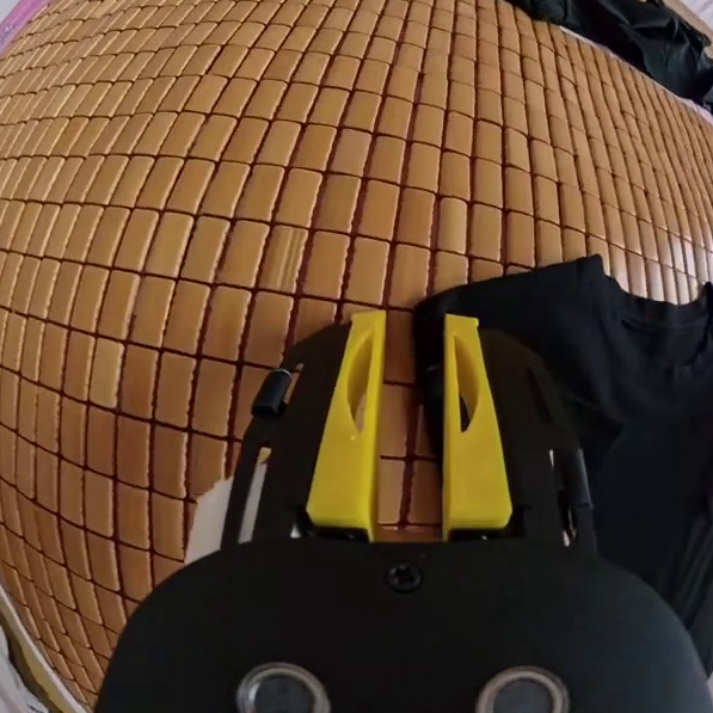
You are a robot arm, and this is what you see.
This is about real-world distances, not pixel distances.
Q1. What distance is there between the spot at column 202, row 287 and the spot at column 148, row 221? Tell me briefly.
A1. Around 6.7 centimeters.

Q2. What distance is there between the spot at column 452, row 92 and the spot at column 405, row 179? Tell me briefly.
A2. Around 11.2 centimeters.

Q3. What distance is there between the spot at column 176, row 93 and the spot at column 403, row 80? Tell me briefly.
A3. Around 19.4 centimeters.

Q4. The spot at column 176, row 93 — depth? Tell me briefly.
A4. I'd estimate 20.5 centimeters.

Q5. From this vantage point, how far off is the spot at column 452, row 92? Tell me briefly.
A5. It's about 22.2 centimeters away.

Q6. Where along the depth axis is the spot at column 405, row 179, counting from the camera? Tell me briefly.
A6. Roughly 21.1 centimeters from the viewpoint.

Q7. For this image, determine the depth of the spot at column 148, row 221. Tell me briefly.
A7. It's about 19.6 centimeters away.

